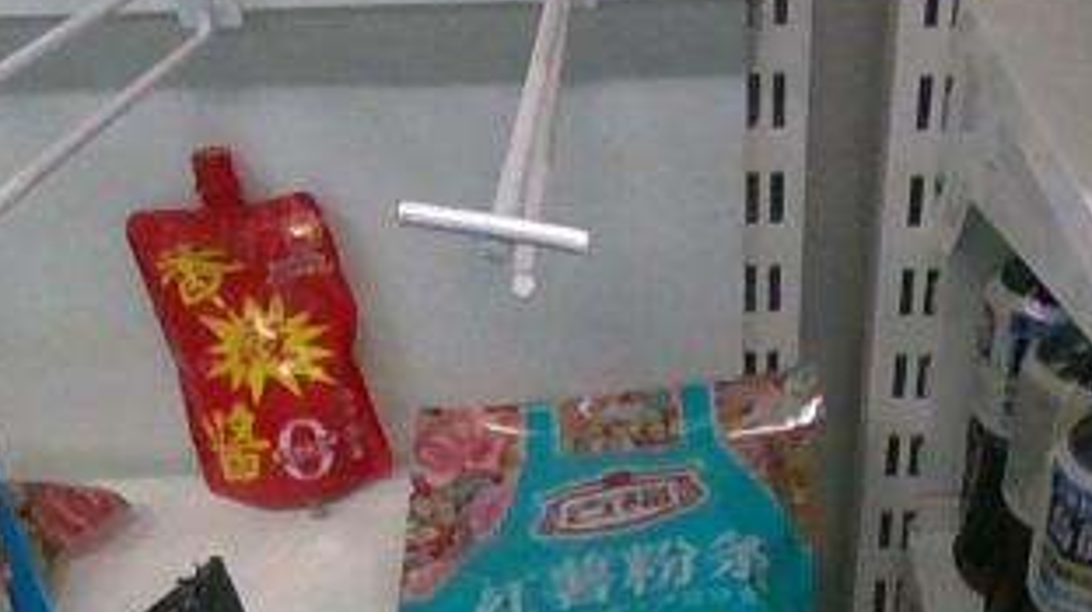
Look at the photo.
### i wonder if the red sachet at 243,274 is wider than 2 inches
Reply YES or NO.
YES.

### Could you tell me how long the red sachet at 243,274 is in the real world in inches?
7.0 inches.

